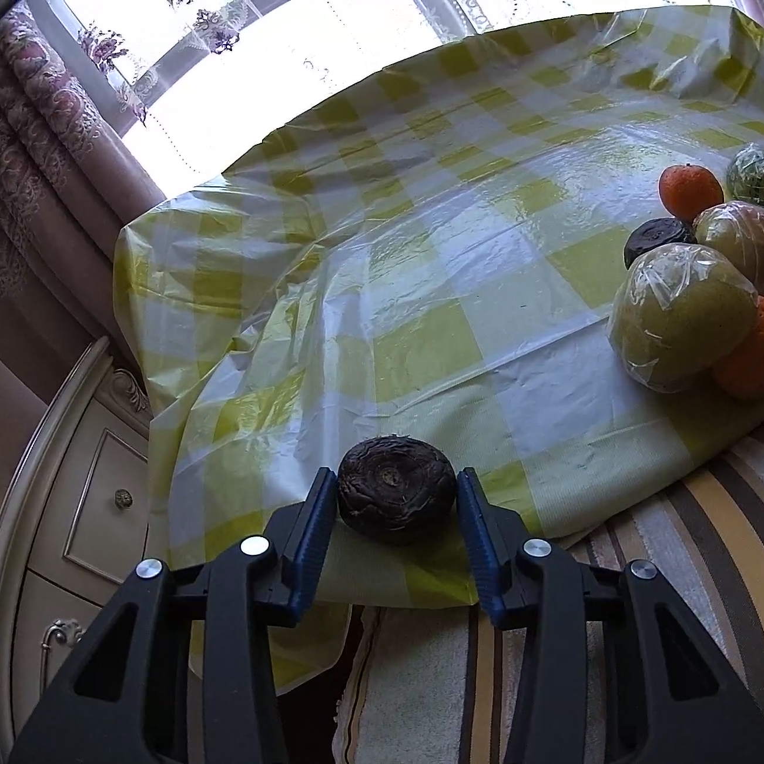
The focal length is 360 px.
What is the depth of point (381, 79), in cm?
42.4
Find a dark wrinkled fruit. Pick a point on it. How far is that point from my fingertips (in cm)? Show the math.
Where the fingertips would meet: pixel (396, 484), depth ≈ 13.1 cm
Dark wrinkled fruit: pixel (395, 495), depth ≈ 11.3 cm
Ahead = object depth − fingertip depth = 11.3 − 13.1 = -1.8 cm
Right of the fingertips ≈ 0.0 cm
Down from the fingertips ≈ -0.1 cm
Total distance = √(ahead² + right² + down²) = √((-1.8)² + 0.0² + (-0.1)²) = 1.8 cm
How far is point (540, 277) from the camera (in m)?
0.178
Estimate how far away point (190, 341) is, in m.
0.301
